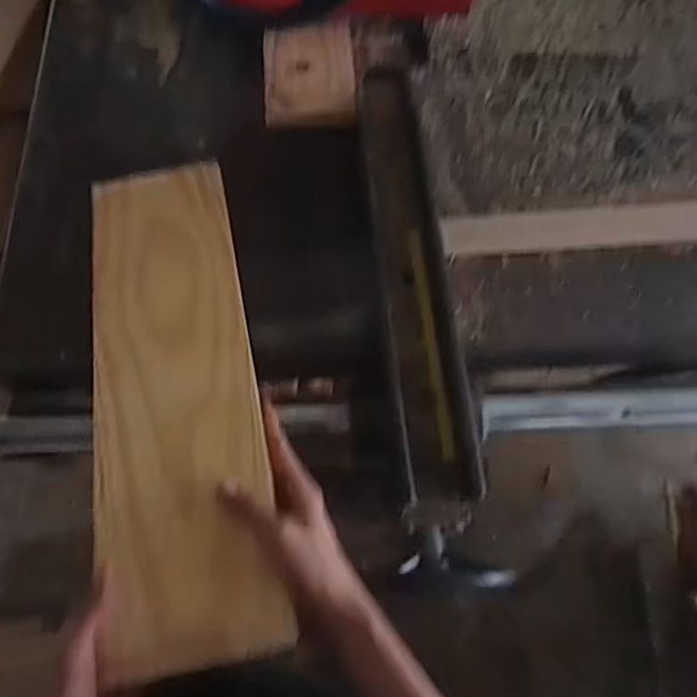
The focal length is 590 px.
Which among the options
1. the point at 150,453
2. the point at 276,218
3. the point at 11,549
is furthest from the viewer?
the point at 11,549

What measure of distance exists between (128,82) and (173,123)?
0.091 metres

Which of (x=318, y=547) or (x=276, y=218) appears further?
(x=276, y=218)

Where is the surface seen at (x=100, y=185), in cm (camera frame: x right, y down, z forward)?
(-29.6, -19.4, 65.5)

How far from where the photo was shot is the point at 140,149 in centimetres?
71.2

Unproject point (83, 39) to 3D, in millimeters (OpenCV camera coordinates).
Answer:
(-367, -427, 738)

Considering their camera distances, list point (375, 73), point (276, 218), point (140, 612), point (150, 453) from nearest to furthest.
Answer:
point (140, 612), point (150, 453), point (276, 218), point (375, 73)

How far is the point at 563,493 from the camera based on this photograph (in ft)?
4.770

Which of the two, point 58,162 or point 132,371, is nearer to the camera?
point 132,371

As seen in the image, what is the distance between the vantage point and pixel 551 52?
775mm

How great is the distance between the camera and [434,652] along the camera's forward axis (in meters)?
1.239

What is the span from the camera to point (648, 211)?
0.705 meters

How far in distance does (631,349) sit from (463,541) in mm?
827

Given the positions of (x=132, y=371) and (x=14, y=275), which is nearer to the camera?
(x=132, y=371)

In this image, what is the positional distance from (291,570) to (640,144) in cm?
62.8

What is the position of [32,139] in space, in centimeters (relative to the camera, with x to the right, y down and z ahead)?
(-40.6, -26.7, 69.1)

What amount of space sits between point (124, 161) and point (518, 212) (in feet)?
1.588

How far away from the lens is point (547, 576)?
4.652 feet

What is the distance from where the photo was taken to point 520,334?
67.4 centimetres

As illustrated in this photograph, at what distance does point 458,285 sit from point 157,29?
54.1 centimetres

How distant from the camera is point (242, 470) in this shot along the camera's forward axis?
0.515m

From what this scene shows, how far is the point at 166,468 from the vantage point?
1.709 feet

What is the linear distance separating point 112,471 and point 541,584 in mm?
1157
